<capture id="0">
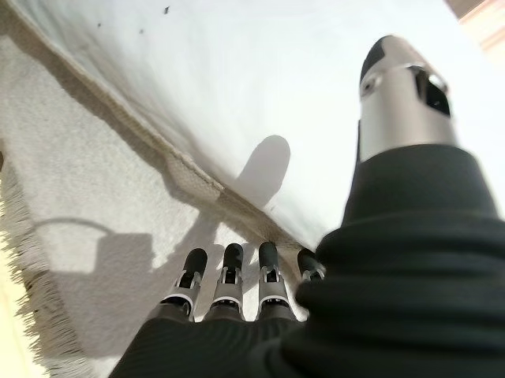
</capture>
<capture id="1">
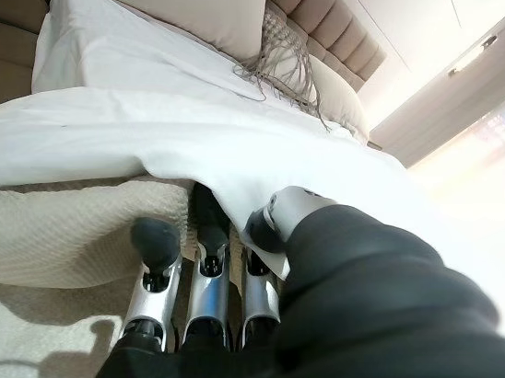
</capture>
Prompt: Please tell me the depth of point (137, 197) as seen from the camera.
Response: It's about 120 millimetres away.

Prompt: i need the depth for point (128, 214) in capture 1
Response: Roughly 119 millimetres.

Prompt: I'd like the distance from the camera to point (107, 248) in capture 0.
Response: Maybe 167 millimetres.

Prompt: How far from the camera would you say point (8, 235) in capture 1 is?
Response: That's 125 millimetres.

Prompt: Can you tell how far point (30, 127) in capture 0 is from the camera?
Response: Somewhere near 169 millimetres.

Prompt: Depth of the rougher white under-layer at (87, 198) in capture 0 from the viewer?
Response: Depth: 170 millimetres.

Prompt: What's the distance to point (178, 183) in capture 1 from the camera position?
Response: The depth is 125 millimetres.

